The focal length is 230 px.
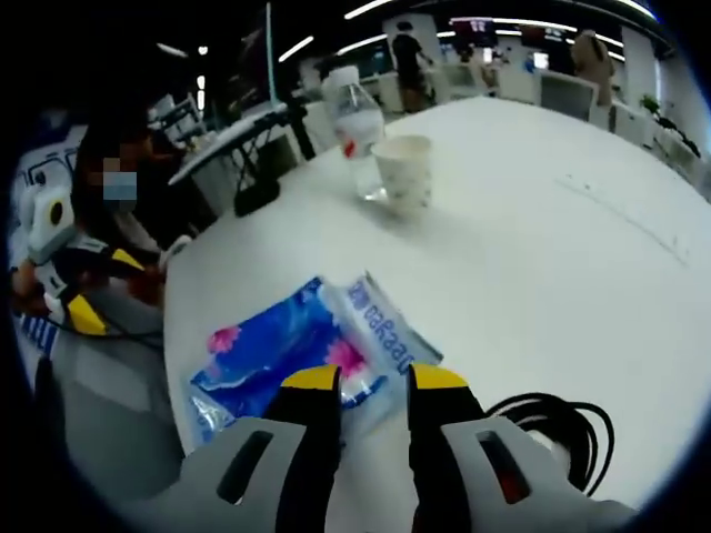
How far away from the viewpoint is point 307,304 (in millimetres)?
142

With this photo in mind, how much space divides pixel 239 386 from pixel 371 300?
0.378 feet

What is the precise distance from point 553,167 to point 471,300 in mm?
305

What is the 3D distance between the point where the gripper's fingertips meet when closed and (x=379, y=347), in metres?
0.02

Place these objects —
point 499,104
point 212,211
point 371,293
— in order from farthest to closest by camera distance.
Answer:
point 212,211 → point 499,104 → point 371,293

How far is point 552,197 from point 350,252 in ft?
0.88

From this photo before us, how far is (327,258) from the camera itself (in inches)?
9.68

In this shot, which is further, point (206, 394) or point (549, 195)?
point (549, 195)

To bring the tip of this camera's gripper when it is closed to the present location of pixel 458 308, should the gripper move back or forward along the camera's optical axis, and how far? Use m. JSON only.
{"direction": "forward", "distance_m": 0.042}

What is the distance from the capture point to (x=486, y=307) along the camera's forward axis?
16.3 centimetres

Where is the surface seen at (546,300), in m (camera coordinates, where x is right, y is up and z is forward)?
(0.147, -0.032, 0.148)

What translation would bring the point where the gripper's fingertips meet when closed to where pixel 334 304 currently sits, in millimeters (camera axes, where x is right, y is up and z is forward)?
(-30, 28, 18)

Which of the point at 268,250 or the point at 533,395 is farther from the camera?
the point at 268,250

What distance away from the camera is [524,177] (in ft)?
0.87

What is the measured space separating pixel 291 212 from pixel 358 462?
322 mm

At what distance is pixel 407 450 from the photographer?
109mm

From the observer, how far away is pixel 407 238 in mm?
238

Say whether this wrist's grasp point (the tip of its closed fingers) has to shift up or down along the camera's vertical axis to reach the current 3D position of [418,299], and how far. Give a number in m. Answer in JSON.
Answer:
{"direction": "up", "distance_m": 0.025}

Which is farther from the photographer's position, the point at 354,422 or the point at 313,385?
the point at 354,422

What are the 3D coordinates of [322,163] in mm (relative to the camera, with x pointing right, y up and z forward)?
(-87, 201, 452)

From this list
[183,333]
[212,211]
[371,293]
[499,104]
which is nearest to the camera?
[371,293]

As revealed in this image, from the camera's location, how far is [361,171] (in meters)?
0.27

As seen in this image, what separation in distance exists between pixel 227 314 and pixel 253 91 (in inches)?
18.54

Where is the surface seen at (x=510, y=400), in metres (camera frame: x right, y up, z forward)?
(0.093, -0.089, 0.110)

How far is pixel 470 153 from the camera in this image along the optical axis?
34.2cm

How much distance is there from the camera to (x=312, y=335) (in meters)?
0.14

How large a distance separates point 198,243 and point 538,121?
0.88m
